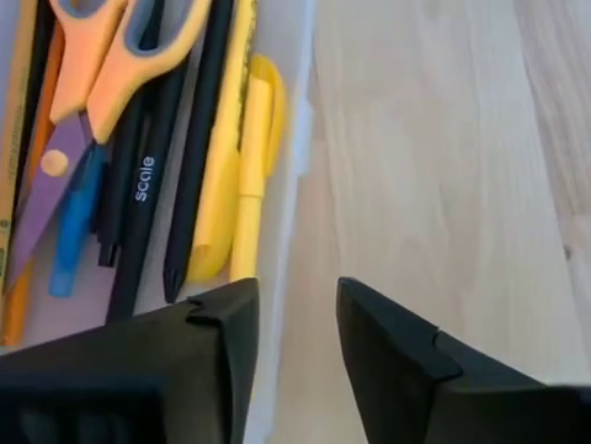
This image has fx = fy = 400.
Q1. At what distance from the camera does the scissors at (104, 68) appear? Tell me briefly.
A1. The depth is 15.1 cm.

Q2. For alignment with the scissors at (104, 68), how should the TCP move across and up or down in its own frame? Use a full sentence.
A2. The gripper should go 6.5 cm to the left and 6.0 cm up.

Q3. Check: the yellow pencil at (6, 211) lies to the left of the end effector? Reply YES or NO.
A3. YES

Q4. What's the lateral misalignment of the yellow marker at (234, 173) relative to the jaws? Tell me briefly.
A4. From here, 1.6 cm to the left.

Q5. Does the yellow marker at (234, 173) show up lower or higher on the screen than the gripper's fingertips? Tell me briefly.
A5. In the picture, the yellow marker at (234, 173) appears higher than the gripper's fingertips.

